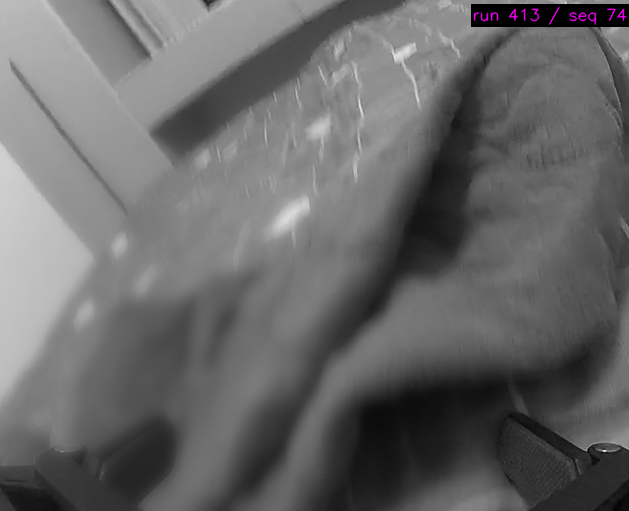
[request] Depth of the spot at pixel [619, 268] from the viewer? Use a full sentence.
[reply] The camera sees the spot at pixel [619, 268] at a depth of 16.2 cm.
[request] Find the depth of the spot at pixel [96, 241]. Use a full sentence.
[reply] Along the camera's viewing axis, the spot at pixel [96, 241] is 194.9 cm out.
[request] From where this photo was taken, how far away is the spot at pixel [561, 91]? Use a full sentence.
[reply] The spot at pixel [561, 91] lies at roughly 17.6 cm from the camera.
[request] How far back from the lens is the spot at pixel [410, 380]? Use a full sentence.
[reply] The spot at pixel [410, 380] has a depth from the camera of 13.1 cm.
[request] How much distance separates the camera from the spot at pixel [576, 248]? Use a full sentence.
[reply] As far as I can tell, the spot at pixel [576, 248] is 14.2 cm from the camera.
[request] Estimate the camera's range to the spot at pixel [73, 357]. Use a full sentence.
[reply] Relative to the camera, the spot at pixel [73, 357] sits at a depth of 52.1 cm.
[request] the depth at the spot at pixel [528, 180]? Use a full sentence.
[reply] The range from the camera to the spot at pixel [528, 180] is 17.3 cm.
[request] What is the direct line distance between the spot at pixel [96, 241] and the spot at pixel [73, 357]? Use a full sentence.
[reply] The spot at pixel [73, 357] lies at a distance from the spot at pixel [96, 241] of about 157.2 cm.
